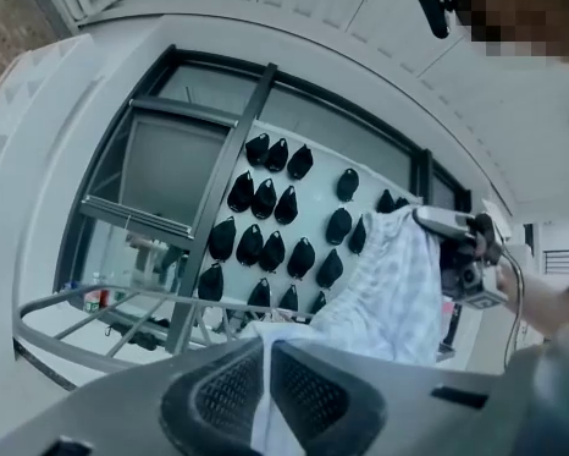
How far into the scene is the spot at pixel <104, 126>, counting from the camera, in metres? 0.82
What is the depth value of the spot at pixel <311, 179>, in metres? 1.31
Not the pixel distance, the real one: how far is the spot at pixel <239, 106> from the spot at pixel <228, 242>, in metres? 1.11
